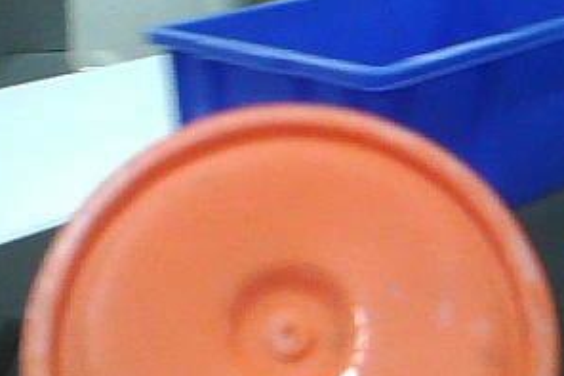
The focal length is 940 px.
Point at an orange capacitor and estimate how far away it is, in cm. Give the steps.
Position in the image: (290, 346)
Endpoints: (23, 355), (557, 355)
Size in the image = 557 − 23 = 534 px
True size ≈ 5.3 cm
Depth = focal length × true size ÷ size in the image = 940 × 5.3 ÷ 534 = 9.3 cm
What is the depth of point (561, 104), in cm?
87.2
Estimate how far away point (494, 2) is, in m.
1.170
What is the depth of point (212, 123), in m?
0.111
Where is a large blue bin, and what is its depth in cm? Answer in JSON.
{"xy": [547, 75], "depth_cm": 84.7}
